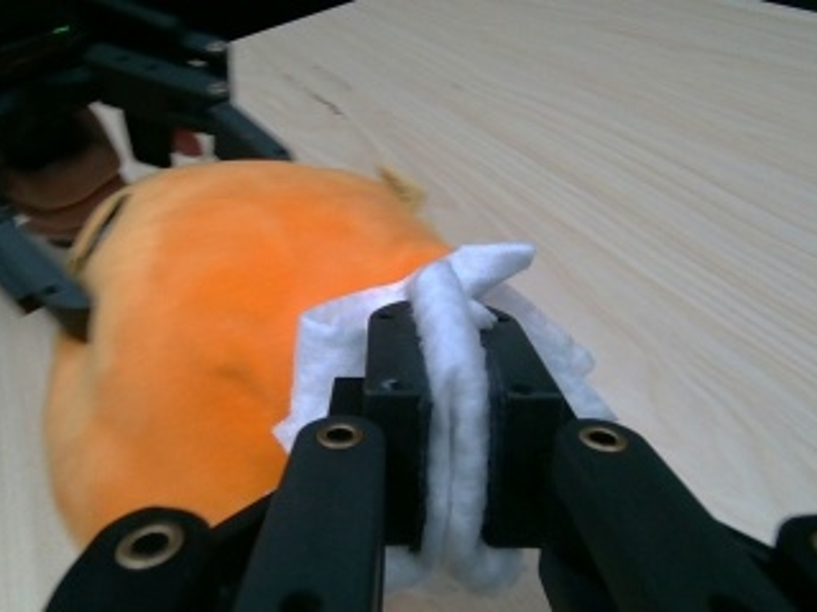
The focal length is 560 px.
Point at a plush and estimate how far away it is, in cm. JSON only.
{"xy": [223, 246], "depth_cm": 13.5}
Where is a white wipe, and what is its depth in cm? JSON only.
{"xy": [455, 286], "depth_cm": 9.4}
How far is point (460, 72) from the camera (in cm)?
40.4
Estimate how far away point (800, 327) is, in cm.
21.0
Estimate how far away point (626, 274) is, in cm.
24.1
